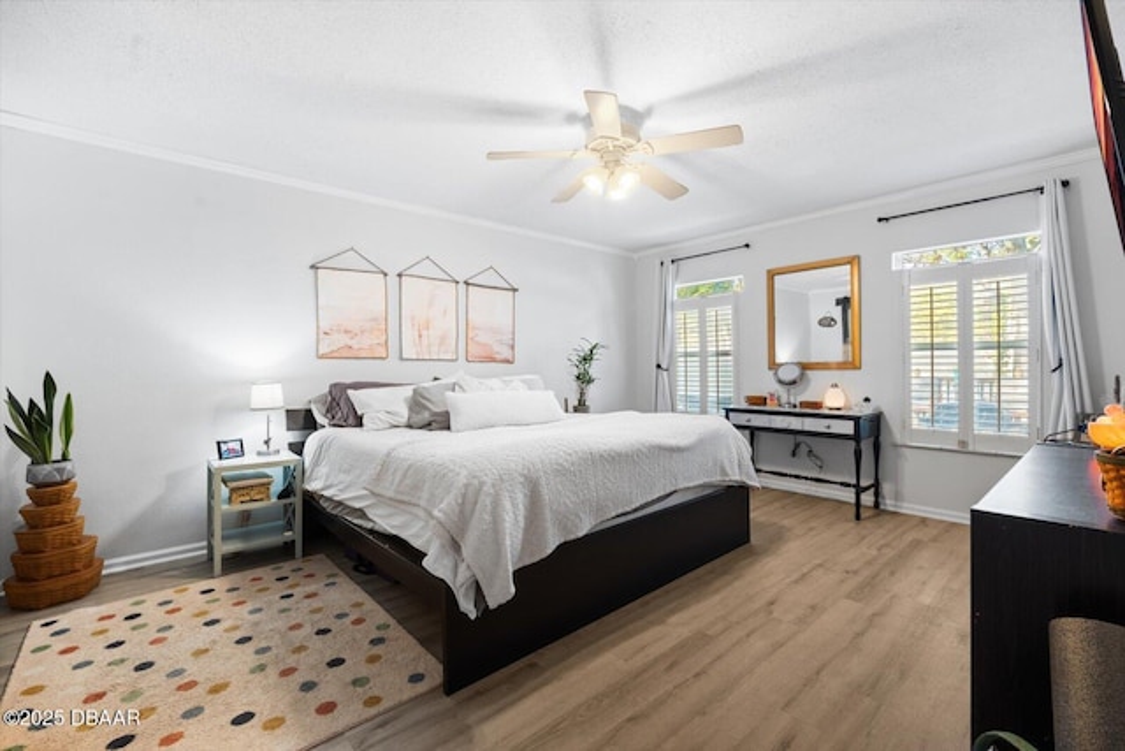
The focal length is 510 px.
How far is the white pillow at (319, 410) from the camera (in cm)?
382.3
